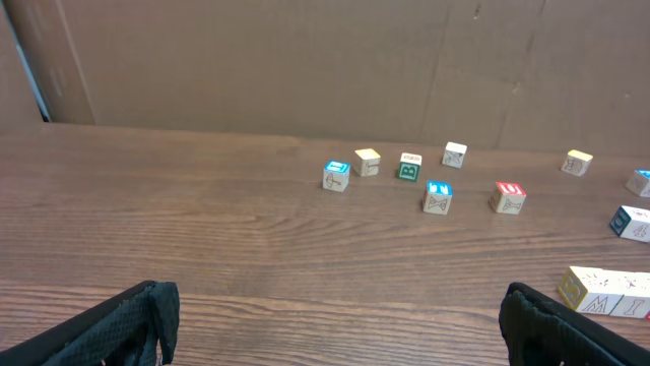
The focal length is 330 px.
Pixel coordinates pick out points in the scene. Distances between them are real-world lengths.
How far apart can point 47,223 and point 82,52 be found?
1.245 ft

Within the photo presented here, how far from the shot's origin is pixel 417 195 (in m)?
0.459

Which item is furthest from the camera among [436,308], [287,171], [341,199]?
[287,171]

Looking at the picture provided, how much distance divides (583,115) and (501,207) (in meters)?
0.320

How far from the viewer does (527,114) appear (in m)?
0.588

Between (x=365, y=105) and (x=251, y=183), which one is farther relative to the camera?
(x=365, y=105)

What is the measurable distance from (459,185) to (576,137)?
1.006ft

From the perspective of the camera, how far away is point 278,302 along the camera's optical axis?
0.957 ft

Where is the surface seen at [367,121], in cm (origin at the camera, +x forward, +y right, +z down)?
(61.0, 7.5, -11.5)

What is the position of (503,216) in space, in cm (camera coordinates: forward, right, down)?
(42.6, 22.9, 4.1)

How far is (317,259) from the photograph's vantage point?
1.115ft

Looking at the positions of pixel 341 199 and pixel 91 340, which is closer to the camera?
pixel 91 340

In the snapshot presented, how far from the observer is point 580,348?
2.53 inches

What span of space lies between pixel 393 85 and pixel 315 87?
0.449 feet

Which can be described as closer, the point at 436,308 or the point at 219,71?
the point at 436,308

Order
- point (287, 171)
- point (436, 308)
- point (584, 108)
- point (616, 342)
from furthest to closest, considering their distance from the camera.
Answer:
1. point (584, 108)
2. point (287, 171)
3. point (436, 308)
4. point (616, 342)

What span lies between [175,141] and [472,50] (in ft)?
1.712

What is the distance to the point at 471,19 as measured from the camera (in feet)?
1.686

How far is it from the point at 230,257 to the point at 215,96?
0.377m

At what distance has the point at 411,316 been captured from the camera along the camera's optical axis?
287mm

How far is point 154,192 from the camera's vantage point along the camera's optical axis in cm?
43.0

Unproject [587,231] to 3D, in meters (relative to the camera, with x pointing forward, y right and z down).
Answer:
(0.406, 0.325, 0.059)

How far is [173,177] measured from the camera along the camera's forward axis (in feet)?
1.528
